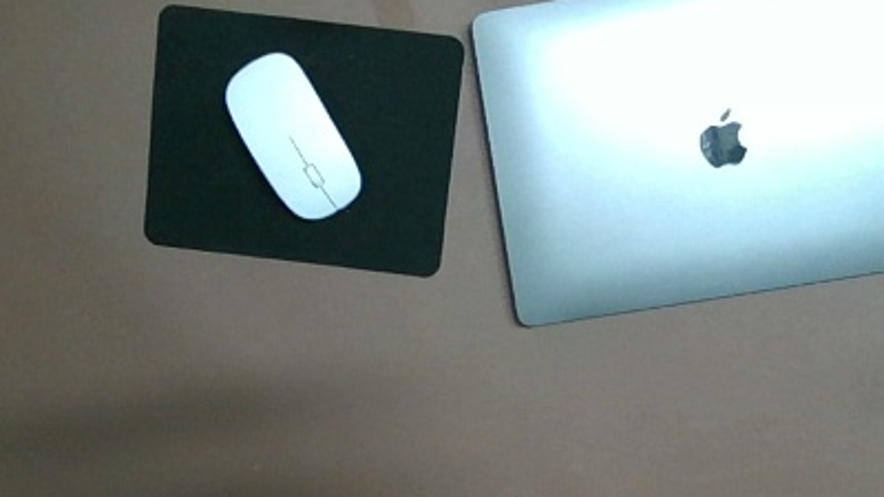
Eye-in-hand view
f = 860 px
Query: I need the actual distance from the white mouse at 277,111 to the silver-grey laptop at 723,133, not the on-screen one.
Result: 0.296 m
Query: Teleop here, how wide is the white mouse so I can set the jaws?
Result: 0.055 m
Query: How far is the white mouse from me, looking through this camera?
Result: 0.563 m
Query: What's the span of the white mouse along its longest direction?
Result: 0.112 m
